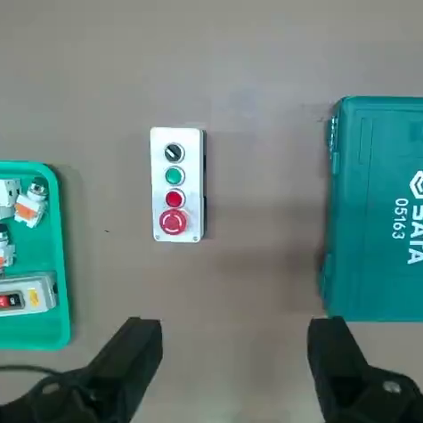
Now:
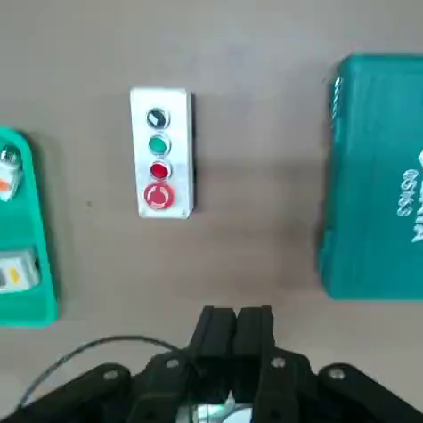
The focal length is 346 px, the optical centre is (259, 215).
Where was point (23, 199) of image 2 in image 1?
[47, 227]
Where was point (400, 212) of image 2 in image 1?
[395, 235]
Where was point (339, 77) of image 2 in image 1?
[335, 116]
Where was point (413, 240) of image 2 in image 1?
[408, 262]
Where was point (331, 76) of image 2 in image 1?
[328, 115]
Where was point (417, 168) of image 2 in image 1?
[407, 197]
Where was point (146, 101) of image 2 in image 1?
[164, 137]
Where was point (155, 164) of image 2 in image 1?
[170, 192]
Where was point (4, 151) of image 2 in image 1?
[34, 183]
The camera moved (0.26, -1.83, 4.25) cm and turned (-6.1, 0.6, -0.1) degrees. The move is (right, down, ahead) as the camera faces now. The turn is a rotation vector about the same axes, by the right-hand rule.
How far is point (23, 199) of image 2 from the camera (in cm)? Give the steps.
In image 1: (47, 227)
Lens distortion: small
Corrected for the turn = (47, 227) rotated by (6.1, -0.6, 0.1) degrees = (42, 190)
Shift in x = 42 − 23 = 19 px
Pixels from centre = 42 − 259 = -217 px
Depth = (focal length × move right − pixels from centre × move ahead) / shift = (346 × 0.26 − (-217) × 4.25) / 19 = (89.96 − (-922.25)) / 19 = 1012.21 / 19 = 53.3 cm
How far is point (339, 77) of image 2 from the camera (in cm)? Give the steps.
In image 1: (335, 116)
Lens distortion: small
Corrected for the turn = (335, 116) rotated by (6.1, -0.6, 0.1) degrees = (334, 75)
Shift in x = 334 − 339 = -5 px, too small to triangulate
Depth by eye ≈ 44.7 cm
